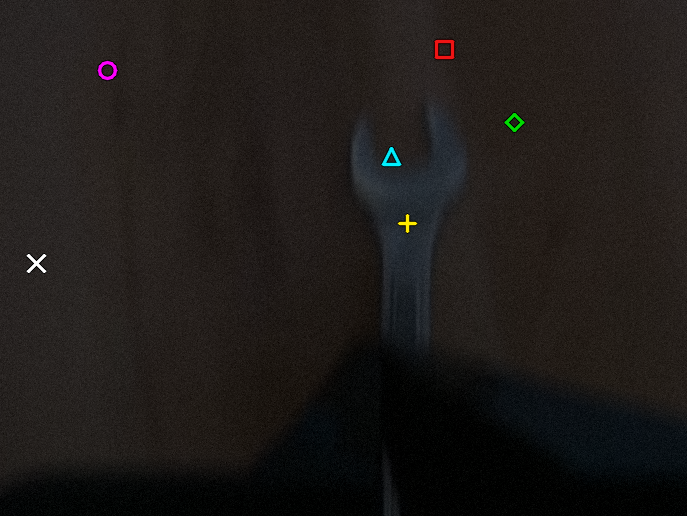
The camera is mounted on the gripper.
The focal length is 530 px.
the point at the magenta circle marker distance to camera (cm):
12.1
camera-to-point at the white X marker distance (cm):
11.7
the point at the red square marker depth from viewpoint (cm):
12.4
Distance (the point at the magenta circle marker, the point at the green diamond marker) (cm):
9.5
